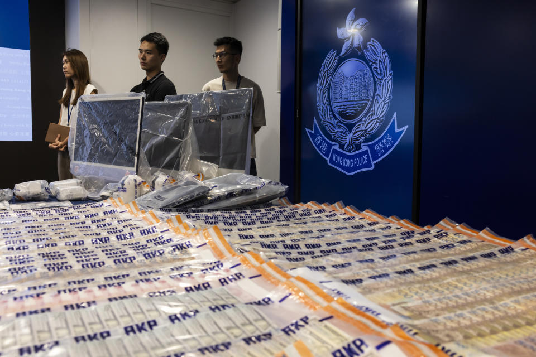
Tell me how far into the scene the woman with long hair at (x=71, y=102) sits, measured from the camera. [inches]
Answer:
approx. 174.0 inches
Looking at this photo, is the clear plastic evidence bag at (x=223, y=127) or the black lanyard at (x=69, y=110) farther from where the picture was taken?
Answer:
the black lanyard
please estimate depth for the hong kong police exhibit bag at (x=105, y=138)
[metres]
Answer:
approx. 3.117 metres
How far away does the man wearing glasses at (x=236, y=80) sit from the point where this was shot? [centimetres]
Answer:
approx. 440.2 centimetres
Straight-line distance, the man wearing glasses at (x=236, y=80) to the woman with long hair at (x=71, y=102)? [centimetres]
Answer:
approx. 121.6 centimetres
